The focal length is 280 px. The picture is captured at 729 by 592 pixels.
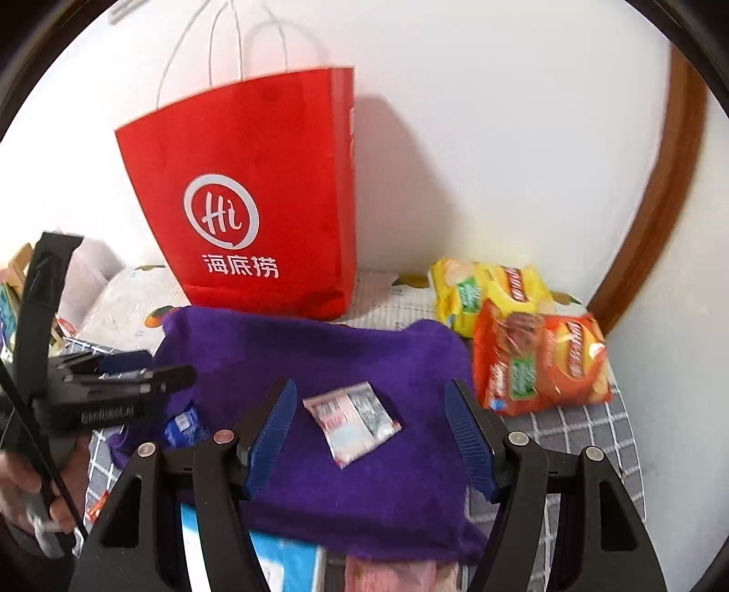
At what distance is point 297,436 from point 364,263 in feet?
0.842

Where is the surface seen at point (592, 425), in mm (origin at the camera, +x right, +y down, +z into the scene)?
(262, 135, 231)

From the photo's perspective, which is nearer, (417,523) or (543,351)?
(417,523)

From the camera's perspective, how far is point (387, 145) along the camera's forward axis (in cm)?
28.2

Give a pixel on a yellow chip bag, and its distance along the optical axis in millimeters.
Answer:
(482, 292), 299 millimeters

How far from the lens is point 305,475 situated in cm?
21.1

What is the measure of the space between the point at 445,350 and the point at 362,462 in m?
0.131

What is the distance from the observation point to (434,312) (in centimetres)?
34.8

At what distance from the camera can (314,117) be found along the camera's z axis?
6.27 inches

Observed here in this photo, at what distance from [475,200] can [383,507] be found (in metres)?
0.356

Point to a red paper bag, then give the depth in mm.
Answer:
(263,218), 223 mm

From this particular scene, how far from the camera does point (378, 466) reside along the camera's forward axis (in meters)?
0.218

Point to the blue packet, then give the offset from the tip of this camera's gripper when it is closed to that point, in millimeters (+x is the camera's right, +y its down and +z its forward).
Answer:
[181,426], offset (-186, 79, 84)

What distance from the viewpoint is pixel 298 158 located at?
18.3 centimetres

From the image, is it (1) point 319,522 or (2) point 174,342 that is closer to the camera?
(1) point 319,522

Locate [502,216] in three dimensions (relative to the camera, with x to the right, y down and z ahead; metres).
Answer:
(0.180, -0.127, 0.336)

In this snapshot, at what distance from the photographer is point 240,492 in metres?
0.057

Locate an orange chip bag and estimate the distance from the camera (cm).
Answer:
(542,364), 23.8 cm

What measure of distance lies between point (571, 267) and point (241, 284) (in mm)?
498

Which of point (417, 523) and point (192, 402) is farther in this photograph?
point (192, 402)

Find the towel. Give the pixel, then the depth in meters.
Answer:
(318, 355), 0.287 meters

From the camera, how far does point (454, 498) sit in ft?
0.571
